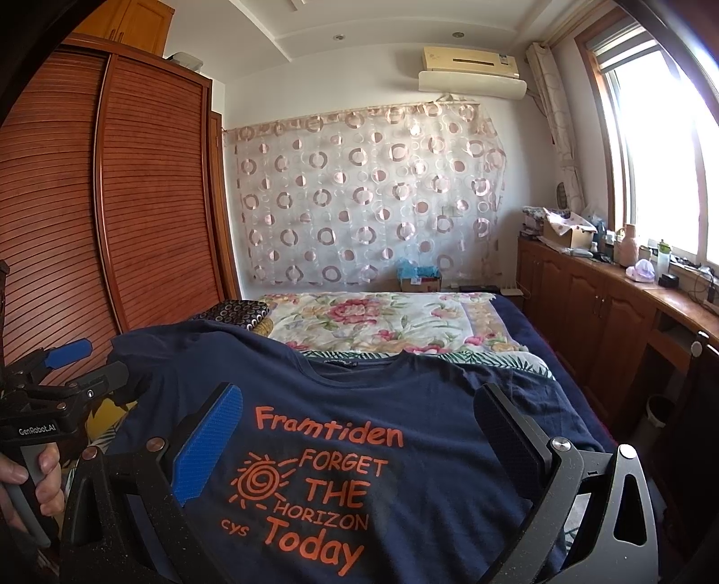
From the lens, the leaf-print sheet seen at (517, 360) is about 406 millimeters away.
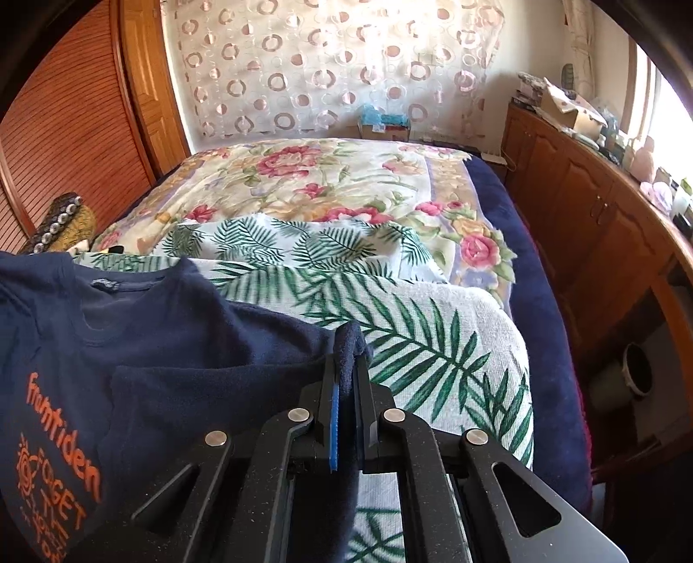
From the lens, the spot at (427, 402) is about 121 millimeters away.
